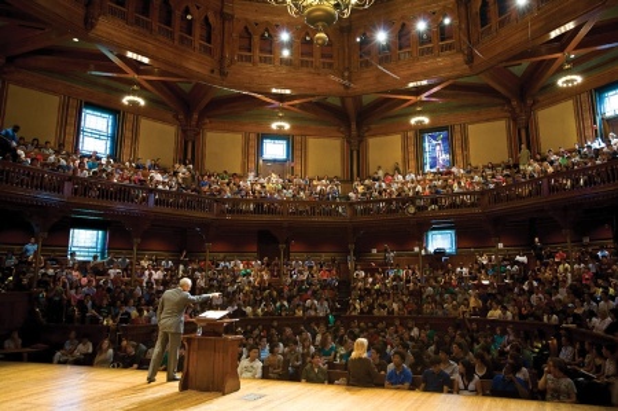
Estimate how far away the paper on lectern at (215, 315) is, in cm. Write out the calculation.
Opposite edges: (198, 315), (227, 315)
Physical size ≈ 35.8 cm
Apparent size = 227 - 198 = 29 px
Focal length ≈ 470 px
Distance from the camera = focal length × physical size / apparent size = 470 × 35.8 / 29 = 580.2 cm
